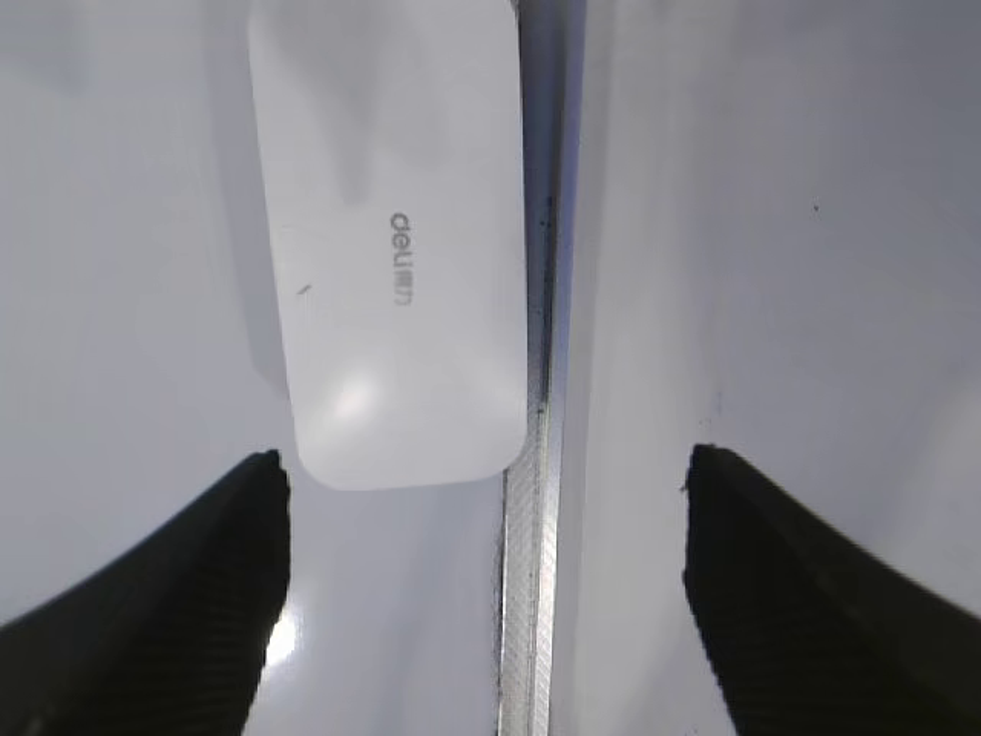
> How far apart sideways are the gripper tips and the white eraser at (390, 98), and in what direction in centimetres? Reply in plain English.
For the white eraser: 2.0 cm left.
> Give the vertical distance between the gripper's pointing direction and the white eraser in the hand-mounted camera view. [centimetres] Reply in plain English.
5.3 cm up relative to the gripper axis.
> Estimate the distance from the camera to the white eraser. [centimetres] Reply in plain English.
16.5 cm or so.
